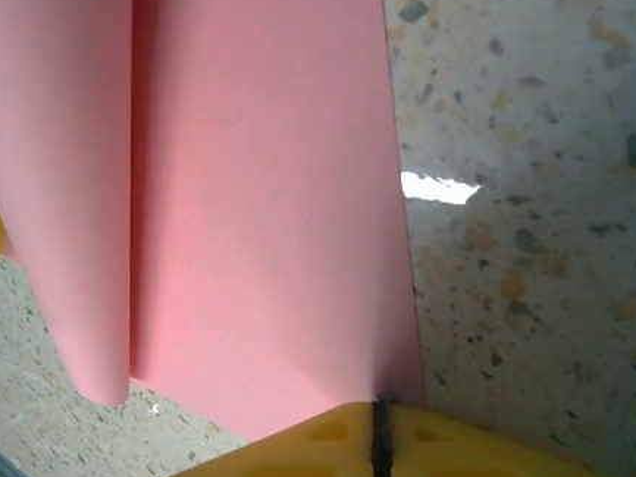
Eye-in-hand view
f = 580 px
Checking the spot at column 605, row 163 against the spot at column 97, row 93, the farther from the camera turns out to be the spot at column 97, row 93.
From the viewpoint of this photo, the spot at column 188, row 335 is 12.1 centimeters away.
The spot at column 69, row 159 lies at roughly 8.8 centimeters from the camera.
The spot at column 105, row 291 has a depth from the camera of 11.5 centimeters.
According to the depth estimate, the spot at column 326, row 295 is 8.8 centimeters from the camera.
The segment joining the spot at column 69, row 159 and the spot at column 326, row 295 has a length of 4.3 centimeters.
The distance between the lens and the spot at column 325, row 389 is 10.0 centimeters.
